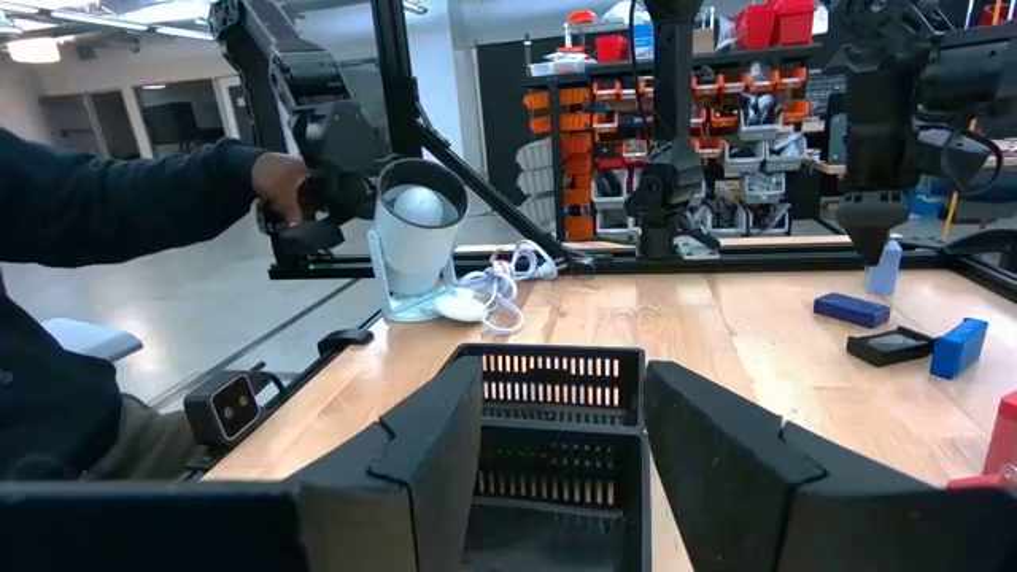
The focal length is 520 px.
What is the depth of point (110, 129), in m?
4.859
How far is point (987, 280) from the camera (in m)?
0.592
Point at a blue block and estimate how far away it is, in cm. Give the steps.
Pixel: (958, 343)
Opposite edges: (929, 370), (985, 328)
Span in the image = √((985 − 929)² + (370 − 328)²) = 70 px
True span ≈ 5.7 cm
Distance from the camera = focal length × true span / span in the image = 520 × 5.7 / 70 = 42.3 cm
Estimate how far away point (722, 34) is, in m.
2.277
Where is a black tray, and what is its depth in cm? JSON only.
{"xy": [566, 383], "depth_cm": 41.9}
